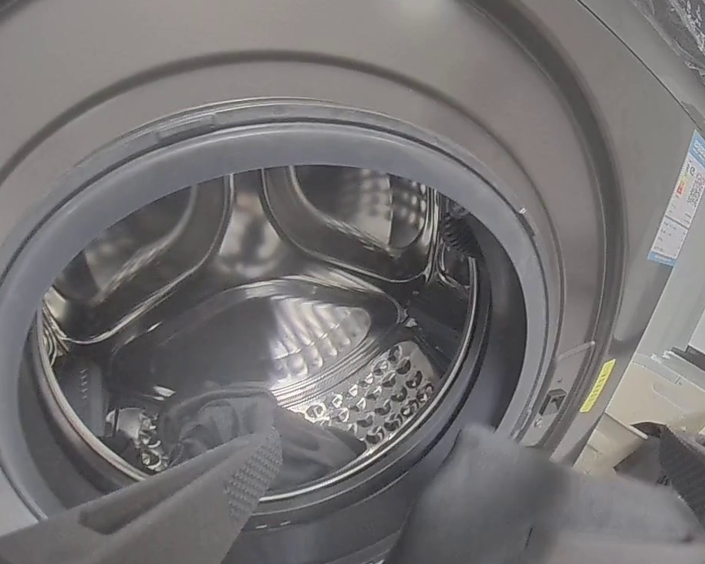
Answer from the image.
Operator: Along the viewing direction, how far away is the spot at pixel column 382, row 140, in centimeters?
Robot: 15.2 centimeters
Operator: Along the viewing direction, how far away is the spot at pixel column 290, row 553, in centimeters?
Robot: 28.9 centimeters
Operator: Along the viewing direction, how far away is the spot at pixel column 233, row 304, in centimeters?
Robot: 47.7 centimeters
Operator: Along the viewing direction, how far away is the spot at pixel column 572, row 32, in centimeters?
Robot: 14.7 centimeters
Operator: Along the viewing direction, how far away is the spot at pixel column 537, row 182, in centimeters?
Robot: 19.4 centimeters
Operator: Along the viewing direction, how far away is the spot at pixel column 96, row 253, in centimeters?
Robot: 40.9 centimeters
